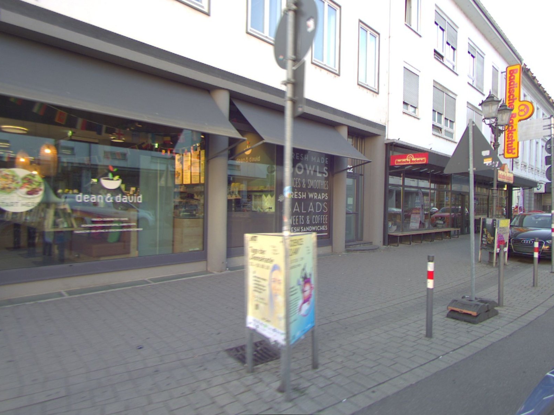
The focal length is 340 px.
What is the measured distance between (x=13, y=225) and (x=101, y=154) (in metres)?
13.1

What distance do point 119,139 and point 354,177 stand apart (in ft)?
24.6

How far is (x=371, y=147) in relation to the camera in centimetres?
1208

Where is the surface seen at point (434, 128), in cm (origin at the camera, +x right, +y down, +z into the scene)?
(693, -336, 1494)

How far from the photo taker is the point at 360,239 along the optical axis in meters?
12.1

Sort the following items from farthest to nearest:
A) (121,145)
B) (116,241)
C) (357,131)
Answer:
1. (116,241)
2. (357,131)
3. (121,145)

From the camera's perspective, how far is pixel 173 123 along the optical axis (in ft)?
18.1

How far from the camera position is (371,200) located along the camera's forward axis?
1209 cm

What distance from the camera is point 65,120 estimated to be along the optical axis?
21.7 ft

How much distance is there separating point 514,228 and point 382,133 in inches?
196

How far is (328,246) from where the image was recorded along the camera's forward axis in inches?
416

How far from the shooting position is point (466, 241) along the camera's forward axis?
14.1m

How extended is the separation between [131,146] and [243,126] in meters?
2.60

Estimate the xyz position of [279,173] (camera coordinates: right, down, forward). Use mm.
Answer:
(61, -885, 9114)

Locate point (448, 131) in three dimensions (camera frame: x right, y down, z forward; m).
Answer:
(8.25, -3.54, 16.38)

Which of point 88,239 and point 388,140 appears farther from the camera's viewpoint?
point 88,239

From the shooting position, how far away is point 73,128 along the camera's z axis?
252 inches

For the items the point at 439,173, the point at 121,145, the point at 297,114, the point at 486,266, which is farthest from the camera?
the point at 439,173

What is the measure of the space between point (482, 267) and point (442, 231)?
309 inches

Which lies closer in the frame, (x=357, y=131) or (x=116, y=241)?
(x=357, y=131)

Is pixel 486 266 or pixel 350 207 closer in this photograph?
pixel 486 266

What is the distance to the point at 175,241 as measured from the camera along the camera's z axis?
13020 mm

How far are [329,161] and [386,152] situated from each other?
2750mm
